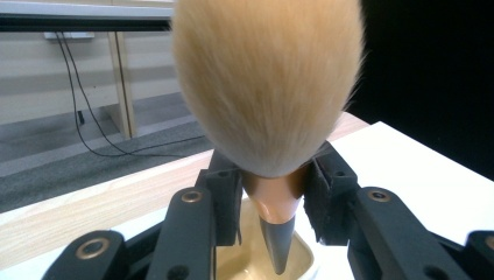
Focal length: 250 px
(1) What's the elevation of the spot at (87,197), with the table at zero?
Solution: Its height is 0.0 inches.
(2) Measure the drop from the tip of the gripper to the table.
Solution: The tips are 8.2 inches up.
